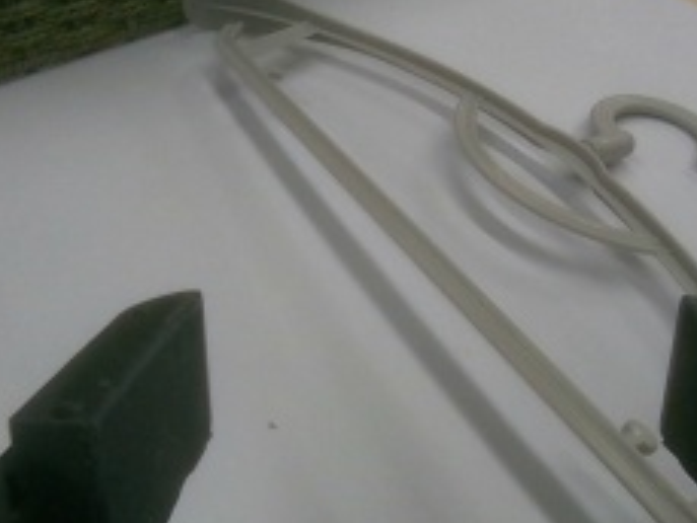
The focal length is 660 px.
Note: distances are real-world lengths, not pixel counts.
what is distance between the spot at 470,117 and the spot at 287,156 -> 8.3 cm
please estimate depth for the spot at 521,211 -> 27.5 cm
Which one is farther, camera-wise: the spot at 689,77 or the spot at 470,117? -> the spot at 689,77
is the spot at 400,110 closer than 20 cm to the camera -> no
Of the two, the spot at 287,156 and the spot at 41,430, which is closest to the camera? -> the spot at 41,430
